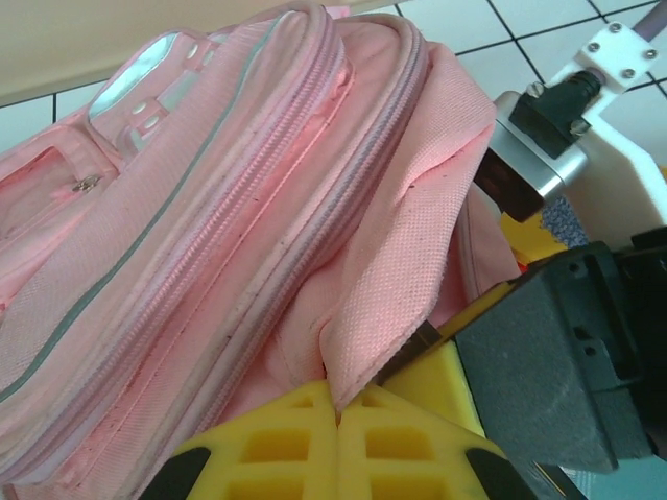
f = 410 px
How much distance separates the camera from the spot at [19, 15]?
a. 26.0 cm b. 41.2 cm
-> b
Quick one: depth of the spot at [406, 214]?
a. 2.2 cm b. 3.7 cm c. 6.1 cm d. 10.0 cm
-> d
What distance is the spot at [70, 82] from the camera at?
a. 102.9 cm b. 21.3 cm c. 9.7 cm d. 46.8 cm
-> d
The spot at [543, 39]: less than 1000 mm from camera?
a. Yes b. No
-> a
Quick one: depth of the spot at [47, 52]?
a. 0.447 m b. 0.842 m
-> a
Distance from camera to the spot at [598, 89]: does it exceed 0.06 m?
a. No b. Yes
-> b
